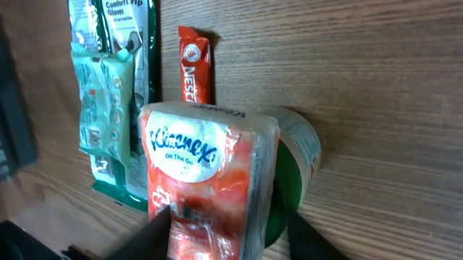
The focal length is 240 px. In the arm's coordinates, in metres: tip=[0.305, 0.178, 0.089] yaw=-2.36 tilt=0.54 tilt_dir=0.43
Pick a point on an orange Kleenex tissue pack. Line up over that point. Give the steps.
Orange Kleenex tissue pack: pixel (211, 143)
Going straight down, the gripper lands at: (228, 215)
Gap right in the picture ≈ -0.002 m
Gap up in the picture ≈ 0.033 m
Picture right, in the arm's axes = (cos(yaw), sin(yaw)) = (cos(-2.36), sin(-2.36)) = (-0.710, -0.704)
Picture up, in the arm's axes = (-sin(yaw), cos(yaw)) = (0.704, -0.710)
Move = gap right · picture right + gap up · picture up = -0.002 · (-0.710, -0.704) + 0.033 · (0.704, -0.710) = (0.025, -0.022) m
New position = tip + move = (0.305, 0.178) + (0.025, -0.022) = (0.330, 0.156) m
Length of the move = √(0.025² + (-0.022)²) = 0.033 m
Lined up already (within 0.02 m)? 0.033 ≥ 0.02, so no
